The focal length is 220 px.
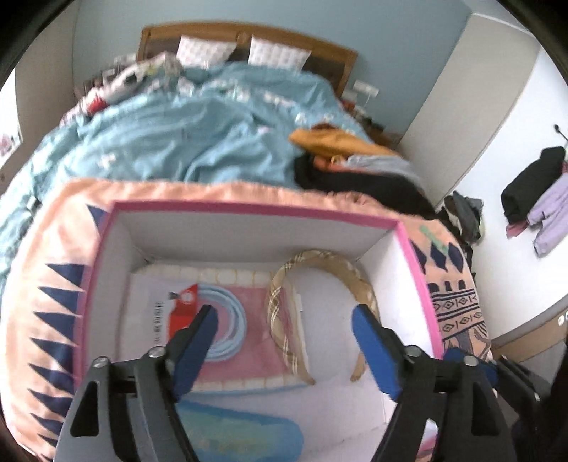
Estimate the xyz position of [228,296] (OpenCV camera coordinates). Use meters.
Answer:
(-0.057, 0.045, 0.210)

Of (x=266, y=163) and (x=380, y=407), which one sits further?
(x=266, y=163)

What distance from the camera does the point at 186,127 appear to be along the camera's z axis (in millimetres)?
524

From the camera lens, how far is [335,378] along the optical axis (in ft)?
0.71

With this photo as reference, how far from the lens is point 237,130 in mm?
628

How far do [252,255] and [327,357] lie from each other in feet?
0.48

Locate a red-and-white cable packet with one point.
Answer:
[185, 309]

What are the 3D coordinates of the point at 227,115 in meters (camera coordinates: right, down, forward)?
(-0.210, -0.493, 0.668)

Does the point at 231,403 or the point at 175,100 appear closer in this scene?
the point at 231,403

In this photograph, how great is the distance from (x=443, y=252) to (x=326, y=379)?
1.318ft

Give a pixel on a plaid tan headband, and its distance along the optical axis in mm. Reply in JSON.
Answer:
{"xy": [274, 307], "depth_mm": 206}

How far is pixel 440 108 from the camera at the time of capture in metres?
1.29

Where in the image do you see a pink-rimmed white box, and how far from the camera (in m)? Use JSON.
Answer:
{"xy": [256, 208], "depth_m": 0.184}

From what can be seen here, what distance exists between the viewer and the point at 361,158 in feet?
2.04

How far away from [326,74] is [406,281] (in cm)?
179.7

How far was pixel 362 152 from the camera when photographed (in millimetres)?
639

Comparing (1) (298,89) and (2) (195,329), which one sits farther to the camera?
(1) (298,89)

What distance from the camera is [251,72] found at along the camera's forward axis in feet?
2.96

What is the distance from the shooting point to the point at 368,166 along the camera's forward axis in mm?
604

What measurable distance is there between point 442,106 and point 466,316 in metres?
2.00
